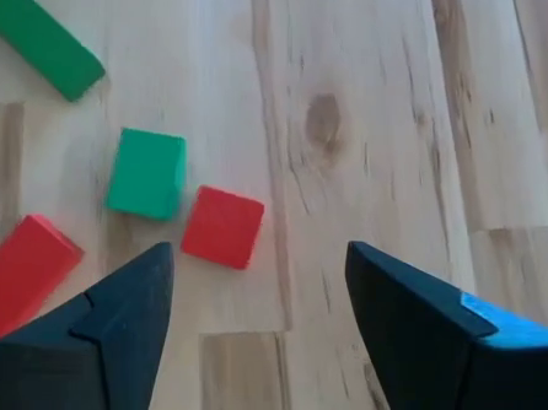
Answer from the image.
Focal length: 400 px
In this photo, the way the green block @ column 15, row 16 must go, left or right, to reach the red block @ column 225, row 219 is right.
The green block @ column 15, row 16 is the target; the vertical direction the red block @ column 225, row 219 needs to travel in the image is up.
